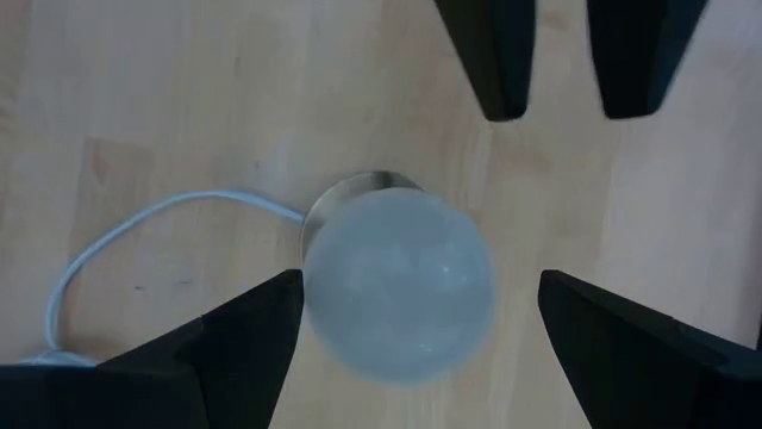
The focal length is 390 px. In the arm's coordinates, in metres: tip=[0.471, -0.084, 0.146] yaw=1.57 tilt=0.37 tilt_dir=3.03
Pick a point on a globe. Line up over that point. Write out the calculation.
Globe: at (399, 286)
Spot straight below the gripper: (421, 281)
Gap right in the picture ~ -0.007 m
Gap up in the picture ~ -0.001 m
Picture right, in the arm's axes = (cos(yaw), sin(yaw)) = (cos(1.57), sin(1.57)) = (0.001, 1.000)
Picture up, in the arm's axes = (-sin(yaw), cos(yaw)) = (-1.000, 0.001)
Move = gap right * picture right + gap up * picture up = -0.007 * (0.001, 1.000) + (-0.001) * (-1.000, 0.001) = (0.001, -0.007) m
New position = tip + move = (0.471, -0.084) + (0.001, -0.007) = (0.472, -0.091) m
Length of the move = sqrt(0.001**2 + (-0.007)**2) = 0.007 m
Lined up to begin with (within 0.02 m)? 0.007 < 0.02, so yes
